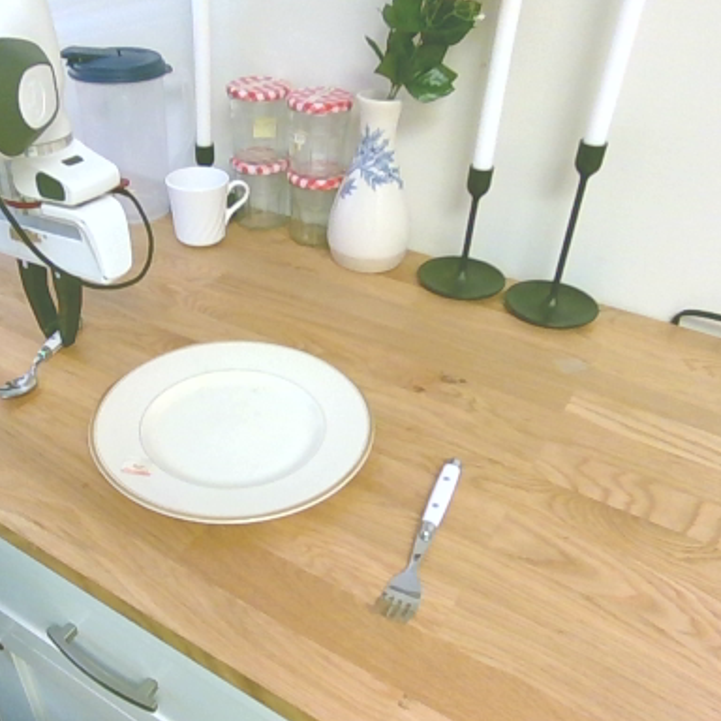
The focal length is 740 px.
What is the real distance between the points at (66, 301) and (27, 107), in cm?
22.3
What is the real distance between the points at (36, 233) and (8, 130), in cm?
16.5
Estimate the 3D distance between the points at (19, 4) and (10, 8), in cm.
1.2
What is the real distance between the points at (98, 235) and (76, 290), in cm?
10.1
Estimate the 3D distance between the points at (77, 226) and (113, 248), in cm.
3.7
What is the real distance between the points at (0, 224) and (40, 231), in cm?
5.6
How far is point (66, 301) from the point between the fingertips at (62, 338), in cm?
6.5
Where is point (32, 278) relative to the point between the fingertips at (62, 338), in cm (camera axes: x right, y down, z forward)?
-2.0, -5.8, -4.2
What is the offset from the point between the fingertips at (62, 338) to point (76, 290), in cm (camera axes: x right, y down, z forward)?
2.8, -4.4, -5.5
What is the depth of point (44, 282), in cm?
77.3
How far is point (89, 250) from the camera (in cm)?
68.1
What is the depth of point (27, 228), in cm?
71.4
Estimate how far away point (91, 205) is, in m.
0.66
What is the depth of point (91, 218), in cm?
65.5
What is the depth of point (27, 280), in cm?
76.8
